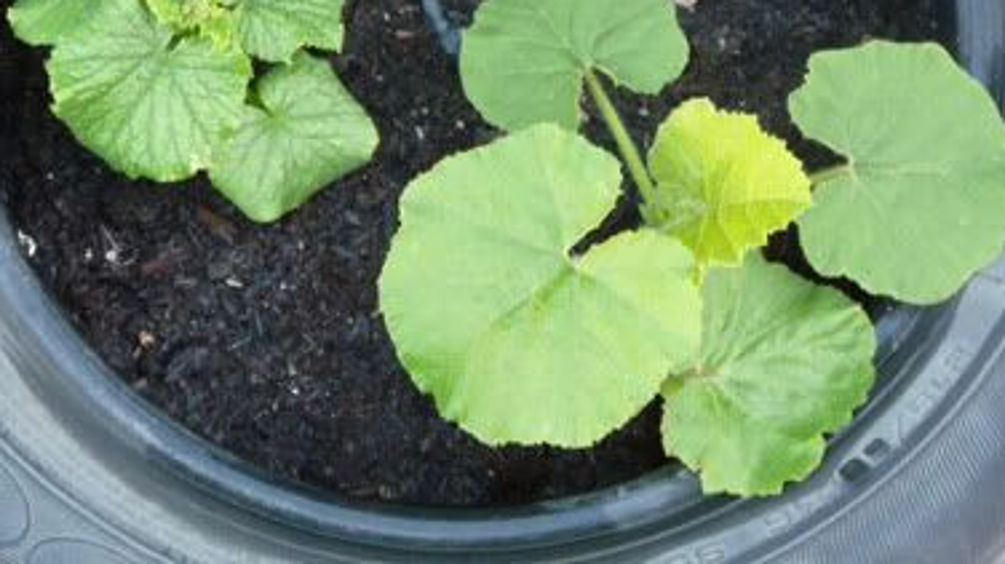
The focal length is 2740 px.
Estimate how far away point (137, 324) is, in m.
1.207
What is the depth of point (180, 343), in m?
1.209
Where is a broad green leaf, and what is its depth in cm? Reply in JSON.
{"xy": [533, 295], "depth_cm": 105.5}
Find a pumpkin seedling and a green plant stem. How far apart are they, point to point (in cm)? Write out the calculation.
Pumpkin seedling: at (690, 236), depth ~ 109.2 cm
Green plant stem: at (621, 140), depth ~ 113.8 cm
Difference across the image ~ 4.5 cm
Depth difference = 113.8 - 109.2 = 4.6 cm
Straight-line distance = sqrt(difference across the image**2 + depth difference**2) = sqrt(4.5**2 + 4.6**2) = 6.4 cm
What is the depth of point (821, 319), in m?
1.116
